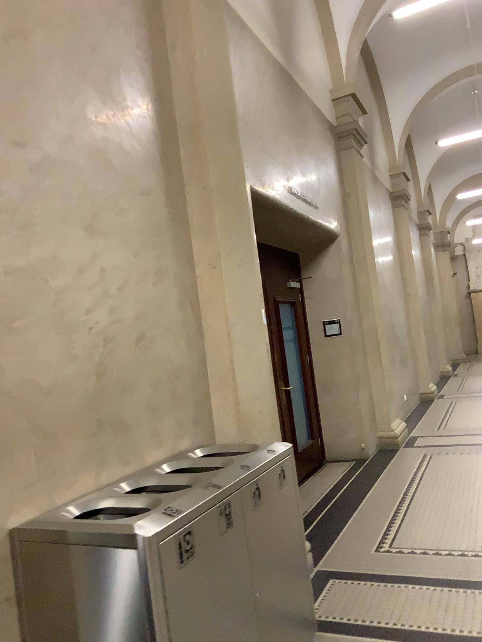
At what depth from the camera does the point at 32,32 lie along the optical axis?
87.0 inches

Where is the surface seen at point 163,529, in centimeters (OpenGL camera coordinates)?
(-24, -64, -163)

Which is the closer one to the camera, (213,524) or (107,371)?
(213,524)

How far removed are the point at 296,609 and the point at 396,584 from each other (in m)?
1.04

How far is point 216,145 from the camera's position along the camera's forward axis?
3223mm

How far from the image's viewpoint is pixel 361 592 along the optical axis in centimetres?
307

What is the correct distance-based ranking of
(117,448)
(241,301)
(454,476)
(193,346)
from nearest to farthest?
(117,448) → (193,346) → (241,301) → (454,476)

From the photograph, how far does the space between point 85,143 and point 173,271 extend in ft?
2.72

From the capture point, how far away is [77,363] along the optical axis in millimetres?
2197

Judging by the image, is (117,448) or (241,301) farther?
(241,301)

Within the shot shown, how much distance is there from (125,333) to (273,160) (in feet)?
9.25

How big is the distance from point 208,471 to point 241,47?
12.0ft

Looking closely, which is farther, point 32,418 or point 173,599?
point 32,418

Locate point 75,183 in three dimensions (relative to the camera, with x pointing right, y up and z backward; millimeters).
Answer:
(-728, 595, -2336)

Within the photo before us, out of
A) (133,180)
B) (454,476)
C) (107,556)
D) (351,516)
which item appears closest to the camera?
(107,556)

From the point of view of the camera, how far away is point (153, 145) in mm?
2965

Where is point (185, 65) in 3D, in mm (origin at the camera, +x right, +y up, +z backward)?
(-341, 1541, -3242)

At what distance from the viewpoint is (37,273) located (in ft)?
6.79

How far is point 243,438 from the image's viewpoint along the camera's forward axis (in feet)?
10.2

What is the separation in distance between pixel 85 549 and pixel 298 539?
1.18m

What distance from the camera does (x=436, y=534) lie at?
3766mm

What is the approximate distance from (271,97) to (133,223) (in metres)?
2.77

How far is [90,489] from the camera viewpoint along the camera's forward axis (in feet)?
7.07
